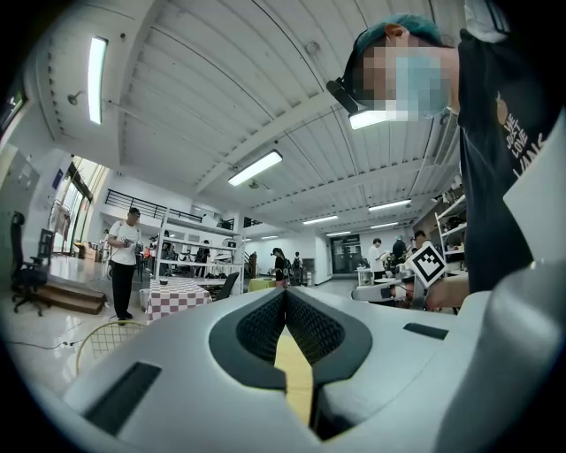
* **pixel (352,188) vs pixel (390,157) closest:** Pixel (390,157).
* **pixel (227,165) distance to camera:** 2.25 m.
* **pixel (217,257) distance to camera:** 2.92 m.
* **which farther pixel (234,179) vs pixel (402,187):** Pixel (402,187).
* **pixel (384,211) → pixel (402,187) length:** 1.88 m.
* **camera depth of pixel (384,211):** 4.70 m.
